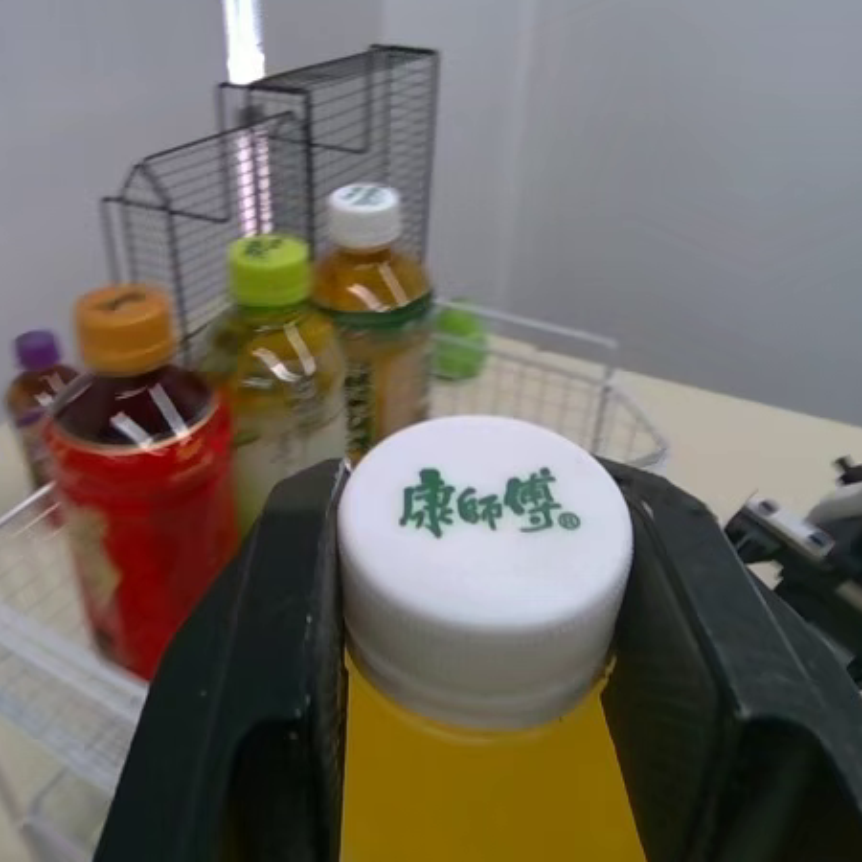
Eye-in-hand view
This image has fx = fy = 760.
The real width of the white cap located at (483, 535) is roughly 28 millimeters.
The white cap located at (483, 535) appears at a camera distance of 76 millimeters.
